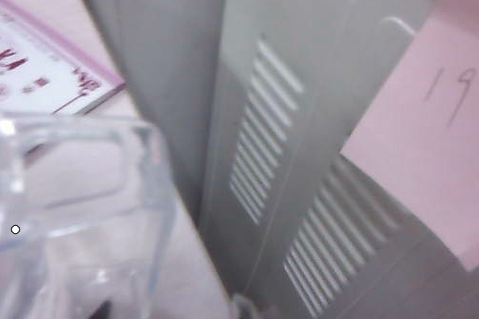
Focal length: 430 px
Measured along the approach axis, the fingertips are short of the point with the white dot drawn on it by 6cm.
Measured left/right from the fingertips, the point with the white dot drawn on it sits 6cm left.
